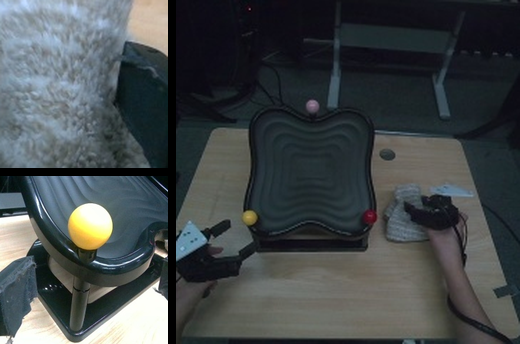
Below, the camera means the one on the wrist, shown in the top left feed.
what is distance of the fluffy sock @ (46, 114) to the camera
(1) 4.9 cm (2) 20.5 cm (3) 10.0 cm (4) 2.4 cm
(3)
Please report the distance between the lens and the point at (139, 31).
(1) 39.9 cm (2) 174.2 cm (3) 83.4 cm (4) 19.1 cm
(4)
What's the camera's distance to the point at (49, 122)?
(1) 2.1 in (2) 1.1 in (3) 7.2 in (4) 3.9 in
(4)
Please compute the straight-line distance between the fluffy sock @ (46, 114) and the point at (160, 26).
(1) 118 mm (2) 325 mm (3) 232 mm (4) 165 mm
(1)
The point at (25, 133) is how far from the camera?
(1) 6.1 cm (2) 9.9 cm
(2)
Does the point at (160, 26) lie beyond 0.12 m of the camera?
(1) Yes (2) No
(1)
